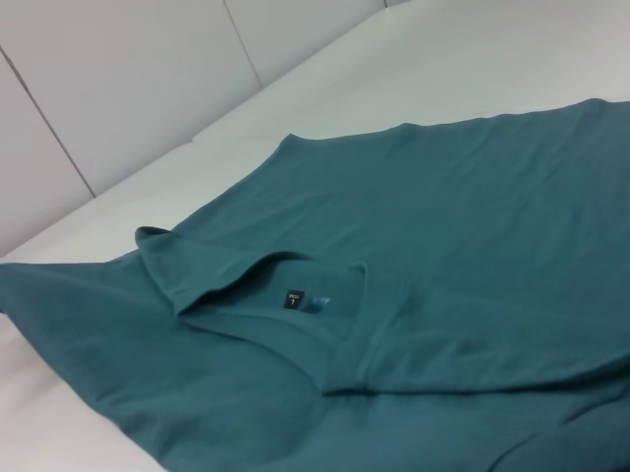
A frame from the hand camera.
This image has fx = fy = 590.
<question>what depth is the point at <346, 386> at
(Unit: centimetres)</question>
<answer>34 cm</answer>
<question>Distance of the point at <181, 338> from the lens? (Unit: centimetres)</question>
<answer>44 cm</answer>
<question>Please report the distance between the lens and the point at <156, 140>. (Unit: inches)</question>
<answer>40 in</answer>
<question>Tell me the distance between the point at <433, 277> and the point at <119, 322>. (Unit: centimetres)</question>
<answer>24 cm</answer>
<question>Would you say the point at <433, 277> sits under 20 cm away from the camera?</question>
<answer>no</answer>
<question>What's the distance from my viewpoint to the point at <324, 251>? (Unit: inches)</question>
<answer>19 in</answer>
